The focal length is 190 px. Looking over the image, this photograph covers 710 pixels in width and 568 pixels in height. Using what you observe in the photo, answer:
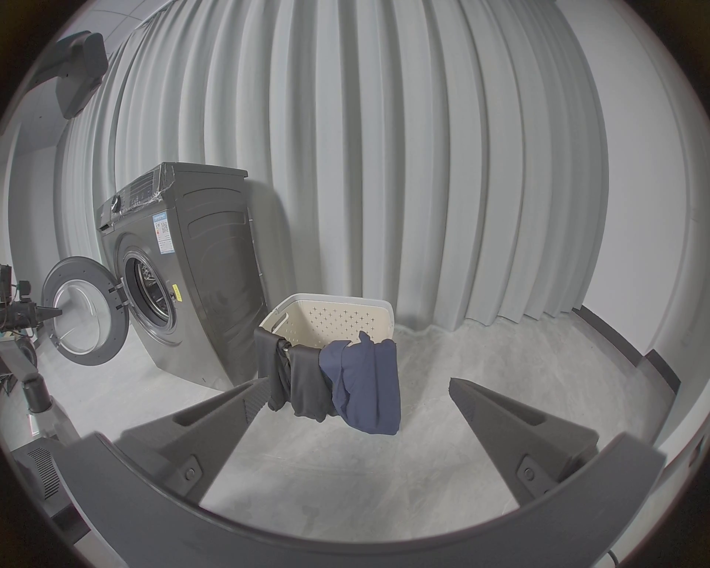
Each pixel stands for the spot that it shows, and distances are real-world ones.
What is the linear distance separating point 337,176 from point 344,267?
1.301ft

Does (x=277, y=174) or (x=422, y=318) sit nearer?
(x=277, y=174)

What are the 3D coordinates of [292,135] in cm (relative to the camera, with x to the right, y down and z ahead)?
(-25.9, -61.1, 65.3)

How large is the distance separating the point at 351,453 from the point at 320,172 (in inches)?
42.26

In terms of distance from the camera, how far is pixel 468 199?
741 millimetres

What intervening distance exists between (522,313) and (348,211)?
1172 mm

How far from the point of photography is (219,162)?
2.338 ft

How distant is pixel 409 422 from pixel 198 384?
88.6 cm

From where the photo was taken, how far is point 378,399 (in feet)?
1.433

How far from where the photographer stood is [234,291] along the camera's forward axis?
647 millimetres

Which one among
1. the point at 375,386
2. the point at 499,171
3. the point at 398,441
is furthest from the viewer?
the point at 499,171

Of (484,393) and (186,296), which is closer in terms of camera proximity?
(484,393)

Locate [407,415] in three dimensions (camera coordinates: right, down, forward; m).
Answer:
(0.184, 0.469, 0.587)

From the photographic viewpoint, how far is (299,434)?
0.523 meters

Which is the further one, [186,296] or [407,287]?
[407,287]

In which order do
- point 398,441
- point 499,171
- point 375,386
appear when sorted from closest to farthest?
1. point 375,386
2. point 398,441
3. point 499,171

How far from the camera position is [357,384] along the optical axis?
1.364 ft

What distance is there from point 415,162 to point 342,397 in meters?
0.906

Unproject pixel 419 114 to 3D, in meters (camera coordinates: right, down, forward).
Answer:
(0.271, -0.711, 0.626)

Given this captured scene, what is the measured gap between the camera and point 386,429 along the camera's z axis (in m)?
0.479

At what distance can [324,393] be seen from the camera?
1.528ft

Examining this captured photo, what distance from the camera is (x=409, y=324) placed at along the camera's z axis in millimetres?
1022

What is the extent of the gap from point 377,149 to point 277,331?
2.589ft
